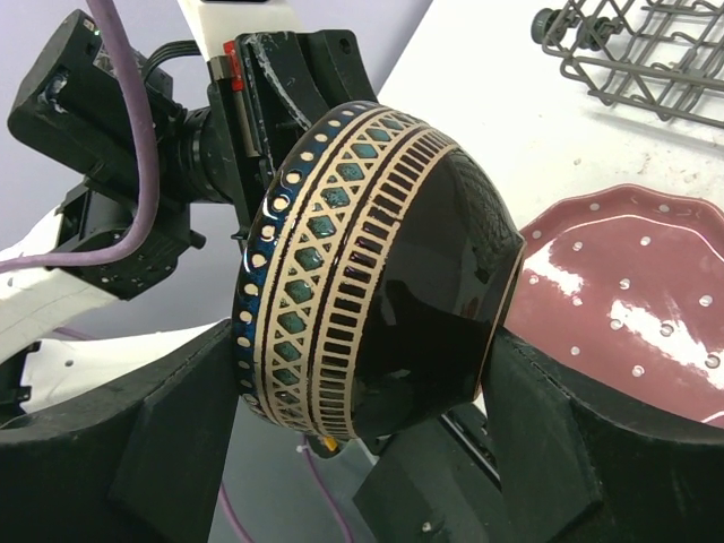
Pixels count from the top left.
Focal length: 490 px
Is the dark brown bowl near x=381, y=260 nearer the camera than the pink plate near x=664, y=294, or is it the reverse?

the dark brown bowl

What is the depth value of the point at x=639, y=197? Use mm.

342 mm

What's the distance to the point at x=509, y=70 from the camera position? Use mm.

554 mm

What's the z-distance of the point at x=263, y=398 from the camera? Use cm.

13.1 cm

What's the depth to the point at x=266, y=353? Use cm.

12.2 cm

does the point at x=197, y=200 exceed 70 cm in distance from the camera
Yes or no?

no

